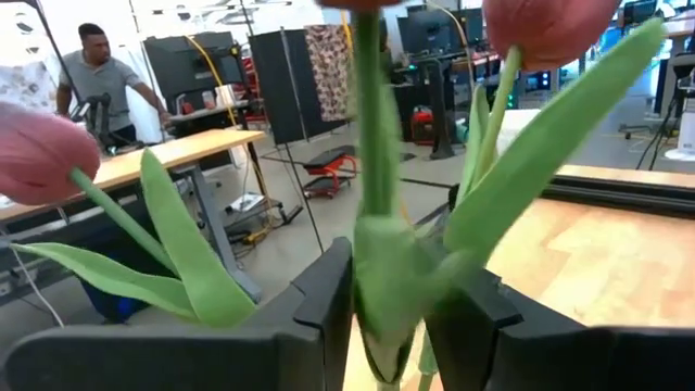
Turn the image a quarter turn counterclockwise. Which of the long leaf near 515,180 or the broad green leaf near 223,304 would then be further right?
the broad green leaf
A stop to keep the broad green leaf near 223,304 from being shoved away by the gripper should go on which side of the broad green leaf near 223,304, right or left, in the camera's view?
left
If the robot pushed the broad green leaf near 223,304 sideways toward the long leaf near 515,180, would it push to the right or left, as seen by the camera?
right
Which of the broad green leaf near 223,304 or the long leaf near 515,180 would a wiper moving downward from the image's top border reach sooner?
the long leaf
